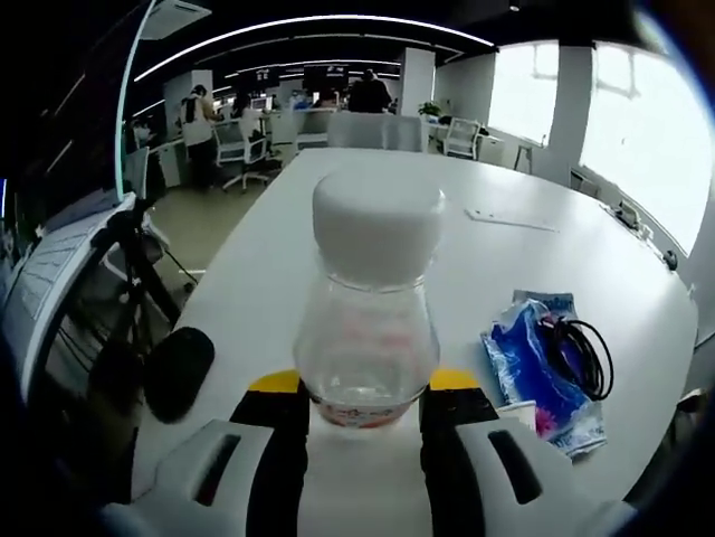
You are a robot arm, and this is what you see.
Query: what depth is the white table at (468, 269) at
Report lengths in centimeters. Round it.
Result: 31
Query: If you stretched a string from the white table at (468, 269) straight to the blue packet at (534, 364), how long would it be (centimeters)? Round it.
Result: 18
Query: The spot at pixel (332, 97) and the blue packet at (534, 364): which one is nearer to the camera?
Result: blue packet at (534, 364)
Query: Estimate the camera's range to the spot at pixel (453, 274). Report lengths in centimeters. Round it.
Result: 30
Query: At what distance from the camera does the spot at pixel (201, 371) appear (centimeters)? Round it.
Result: 16
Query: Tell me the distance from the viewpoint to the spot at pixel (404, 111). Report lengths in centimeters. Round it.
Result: 465
